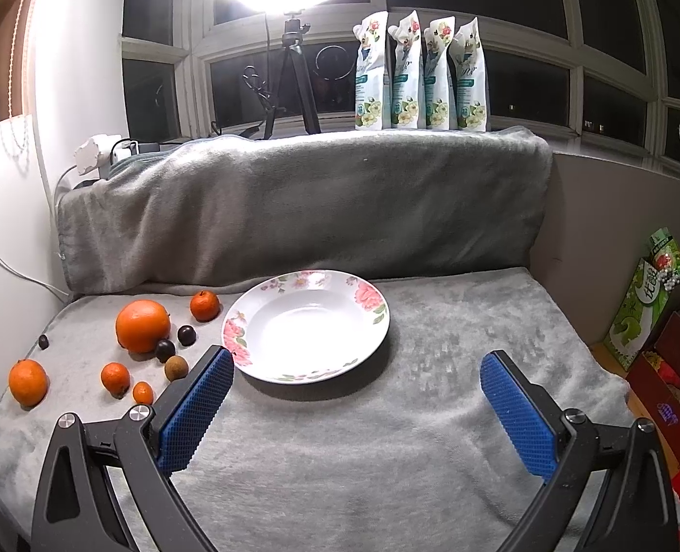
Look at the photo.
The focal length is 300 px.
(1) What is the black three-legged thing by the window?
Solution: A tripod
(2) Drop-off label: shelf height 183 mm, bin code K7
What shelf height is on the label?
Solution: The shelf height on the label is 183 mm.
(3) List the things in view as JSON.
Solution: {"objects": ["floral plate", "orange fruits", "small dark round fruits", "small brown round fruit", "grey blanket", "four refill pouches", "tripod", "bright light", "windows", "white plug and cables", "green and white package", "gripper fingers with blue pads"]}
(4) Could you estimate how far pixel (218, 448) is from the camera, in millimeters? Digits only.
Solution: 209
(5) What's the z-distance of the plate near (375, 342) from the camera, in millimeters? Digits only.
Solution: 274
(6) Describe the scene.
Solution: A white plate with pink flowers sits on a grey blanket, with several orange and dark round fruits to its left. Behind it, four pouches and a tripod stand on a ledge in front of dark windows. Two gripper fingers with blue pads reach in from the bottom of the view.
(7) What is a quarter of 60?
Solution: A quarter of 60 is 15.
